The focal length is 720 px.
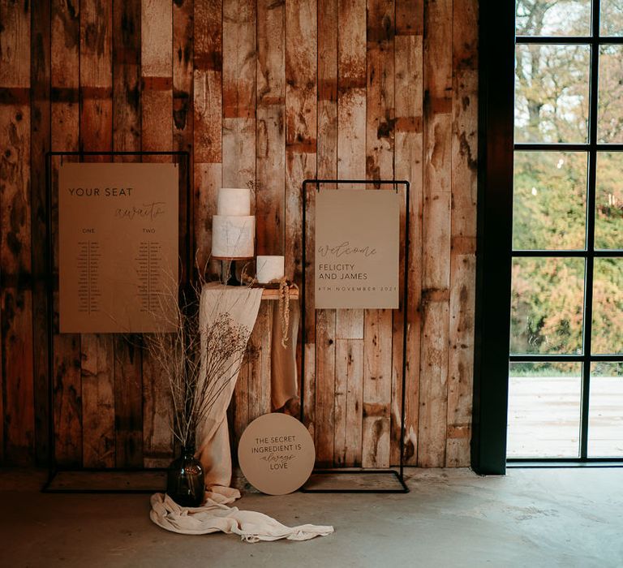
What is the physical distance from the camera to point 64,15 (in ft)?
11.1

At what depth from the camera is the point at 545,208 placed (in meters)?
3.54

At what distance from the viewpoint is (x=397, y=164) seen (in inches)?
136

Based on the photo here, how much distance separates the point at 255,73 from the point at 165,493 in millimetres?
1978

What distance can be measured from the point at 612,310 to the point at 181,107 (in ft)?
7.67

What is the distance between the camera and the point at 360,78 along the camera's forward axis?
3428 millimetres

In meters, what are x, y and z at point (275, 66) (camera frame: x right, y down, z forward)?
(-0.17, -1.03, 3.41)

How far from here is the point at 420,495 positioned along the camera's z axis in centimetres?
328

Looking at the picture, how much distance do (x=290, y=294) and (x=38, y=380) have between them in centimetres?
136

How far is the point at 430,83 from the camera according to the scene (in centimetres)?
345

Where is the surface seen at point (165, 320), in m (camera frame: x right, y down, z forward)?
(-0.68, 0.17, 3.38)

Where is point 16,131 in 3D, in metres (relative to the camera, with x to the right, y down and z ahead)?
(-1.40, -0.73, 3.43)

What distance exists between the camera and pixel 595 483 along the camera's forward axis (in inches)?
134

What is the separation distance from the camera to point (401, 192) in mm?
3475

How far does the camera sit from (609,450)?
12.0 feet

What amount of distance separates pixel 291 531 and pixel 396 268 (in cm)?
126

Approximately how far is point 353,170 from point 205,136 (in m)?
0.72

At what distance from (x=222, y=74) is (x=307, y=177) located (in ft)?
2.06
